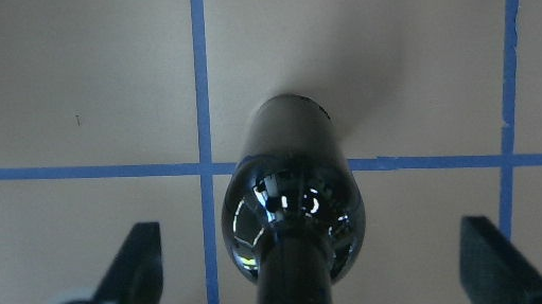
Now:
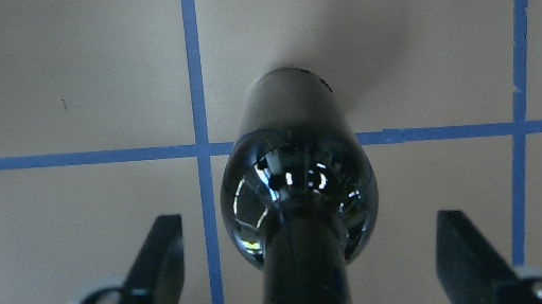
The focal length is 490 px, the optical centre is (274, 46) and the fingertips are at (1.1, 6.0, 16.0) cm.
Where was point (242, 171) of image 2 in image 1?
[242, 192]
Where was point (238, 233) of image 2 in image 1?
[236, 250]
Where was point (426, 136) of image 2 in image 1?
[418, 164]
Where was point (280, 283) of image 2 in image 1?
[271, 297]
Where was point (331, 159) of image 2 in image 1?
[323, 185]
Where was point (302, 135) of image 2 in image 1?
[298, 161]
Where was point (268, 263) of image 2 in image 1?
[262, 278]
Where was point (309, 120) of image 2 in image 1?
[305, 147]
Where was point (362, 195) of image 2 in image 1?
[350, 219]
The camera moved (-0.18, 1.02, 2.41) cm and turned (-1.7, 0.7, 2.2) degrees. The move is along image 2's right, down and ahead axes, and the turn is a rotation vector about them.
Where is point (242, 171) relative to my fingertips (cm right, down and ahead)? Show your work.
Same point in image 1: (242, 192)
Lens distortion: small
Without the rotation = (242, 192) rotated by (1.7, -0.7, -2.2) degrees = (242, 178)
Disparity in y = 178 - 171 = 7 px, too small to triangulate
Estimated depth ≈ 21.6 cm
Right of the camera = (x - centre x) × depth / focal length = (242 - 274) × 21.6 / 490 = -1.4 cm
Down from the camera = (y - centre y) × depth / focal length = (171 - 46) × 21.6 / 490 = 5.5 cm
Offset = (right, down, depth) - fingertips = (-1.4, 5.5, 21.6) - (1.1, 6.0, 16.0) = (-2.5, -0.5, 5.6) cm
Between the fingers? no
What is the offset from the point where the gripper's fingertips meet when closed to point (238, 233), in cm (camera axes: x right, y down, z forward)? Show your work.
Same point in image 1: (236, 250)
Lens distortion: small
Without the rotation = (236, 250) rotated by (1.7, -0.7, -2.2) degrees = (238, 235)
Disparity in y = 235 - 233 = 2 px, too small to triangulate
Estimated depth ≈ 21.1 cm
Right of the camera = (x - centre x) × depth / focal length = (238 - 274) × 21.1 / 490 = -1.6 cm
Down from the camera = (y - centre y) × depth / focal length = (233 - 46) × 21.1 / 490 = 8.1 cm
Offset = (right, down, depth) - fingertips = (-1.6, 8.1, 21.1) - (1.1, 6.0, 16.0) = (-2.7, 2.1, 5.1) cm
Between the fingers? no
